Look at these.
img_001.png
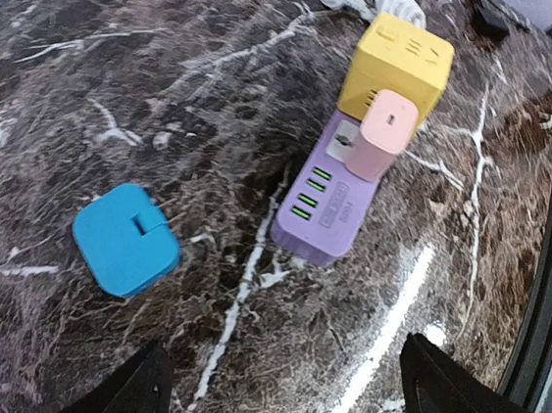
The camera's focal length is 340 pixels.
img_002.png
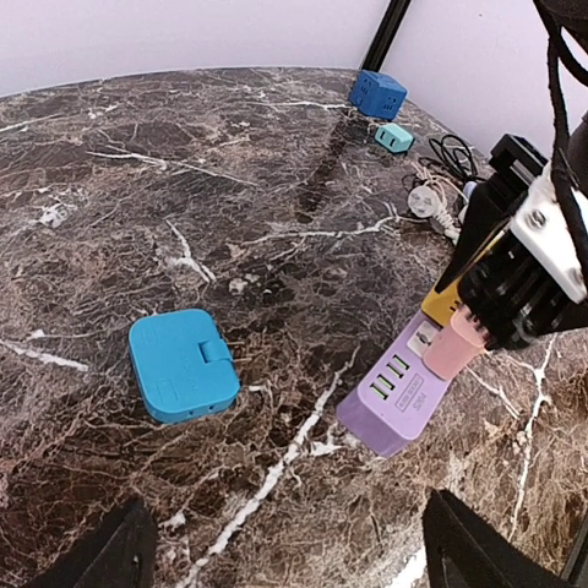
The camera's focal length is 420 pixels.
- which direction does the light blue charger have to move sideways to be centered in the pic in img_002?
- Right.
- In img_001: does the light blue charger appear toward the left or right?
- Left.
